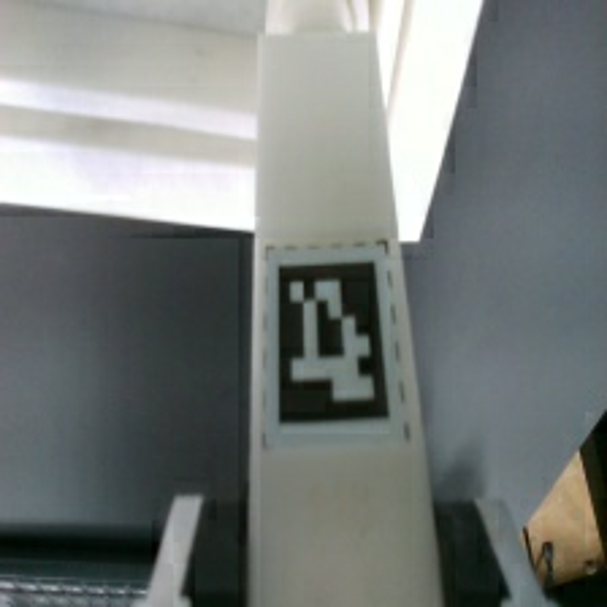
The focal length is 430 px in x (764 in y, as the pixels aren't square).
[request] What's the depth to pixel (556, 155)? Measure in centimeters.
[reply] 19.9 cm
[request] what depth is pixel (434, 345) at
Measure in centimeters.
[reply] 26.8 cm
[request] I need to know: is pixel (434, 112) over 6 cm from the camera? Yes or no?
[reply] yes
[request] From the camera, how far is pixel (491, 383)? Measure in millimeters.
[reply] 287 mm
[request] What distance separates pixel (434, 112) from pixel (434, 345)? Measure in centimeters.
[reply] 13.3 cm
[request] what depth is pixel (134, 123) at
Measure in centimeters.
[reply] 15.9 cm
